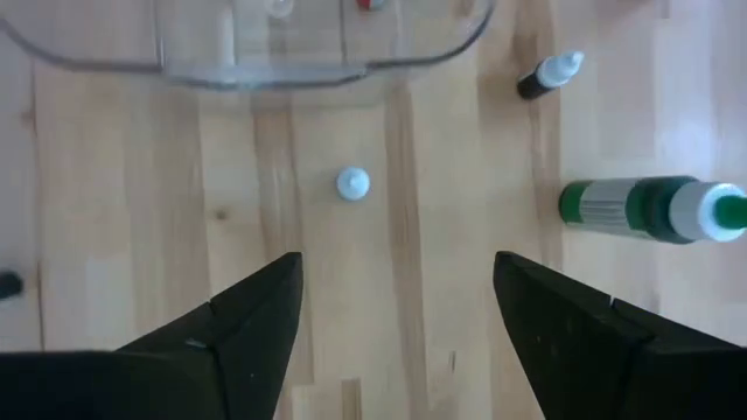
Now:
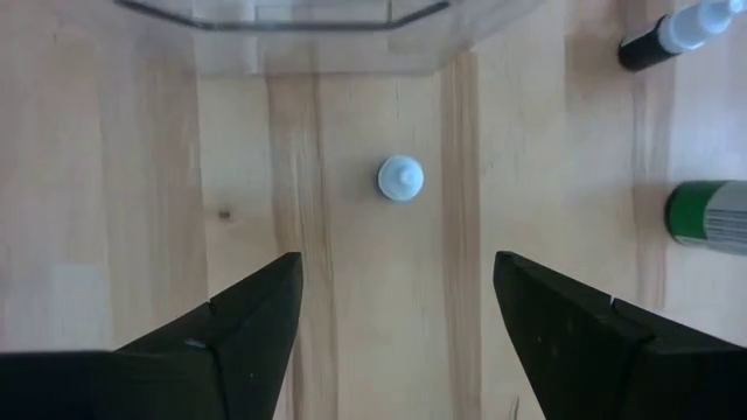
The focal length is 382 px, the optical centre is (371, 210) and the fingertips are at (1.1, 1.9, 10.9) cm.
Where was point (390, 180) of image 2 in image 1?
[345, 185]
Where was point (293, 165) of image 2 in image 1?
[274, 177]
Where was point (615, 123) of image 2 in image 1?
[518, 139]
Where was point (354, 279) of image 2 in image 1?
[323, 263]
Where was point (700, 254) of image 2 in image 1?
[590, 236]
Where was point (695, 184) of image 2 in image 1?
[579, 183]
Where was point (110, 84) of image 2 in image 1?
[131, 122]
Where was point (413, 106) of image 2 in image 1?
[363, 130]
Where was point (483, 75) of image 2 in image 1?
[416, 106]
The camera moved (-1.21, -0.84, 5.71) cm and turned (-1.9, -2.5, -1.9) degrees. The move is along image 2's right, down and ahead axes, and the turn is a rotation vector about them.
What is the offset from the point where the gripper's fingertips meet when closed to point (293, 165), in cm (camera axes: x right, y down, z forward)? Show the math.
Same point in image 1: (274, 177)
Lens distortion: small
Without the rotation = (274, 177) rotated by (1.9, 2.5, 1.9) degrees = (293, 162)
Shift in y = 162 − 165 = -3 px, too small to triangulate
Estimated depth ≈ 17.7 cm
Right of the camera = (x − centre x) × depth / focal length = (293 − 371) × 17.7 / 382 = -3.6 cm
Down from the camera = (y − centre y) × depth / focal length = (165 − 210) × 17.7 / 382 = -2.1 cm
Offset = (right, down, depth) − fingertips = (-3.6, -2.1, 17.7) − (1.1, 1.9, 10.9) = (-4.7, -4.0, 6.8) cm
Is that point where the fingertips would close? no
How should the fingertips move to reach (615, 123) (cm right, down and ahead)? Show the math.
Same point in image 1: (518, 139)
Lens distortion: small
Without the rotation = (518, 139) rotated by (1.9, 2.5, 1.9) degrees = (541, 130)
Shift in x = 541 − 615 = -74 px
Pixels from centre = 541 − 371 = 170 px
Depth = (focal length × move right − pixels from centre × move ahead) / shift = (382 × (-1.21) − 170 × 5.71) / (-74) = (-462.22 − 970.7) / (-74) = -1432.92 / (-74) = 19.4 cm
Right of the camera ≈ 12.6 cm
Down from the camera ≈ -4.5 cm
Offset = (right, down, depth) − fingertips = (12.6, -4.5, 19.4) − (1.1, 1.9, 10.9) = (11.5, -6.4, 8.5) cm
Is that point where the fingertips would close? no
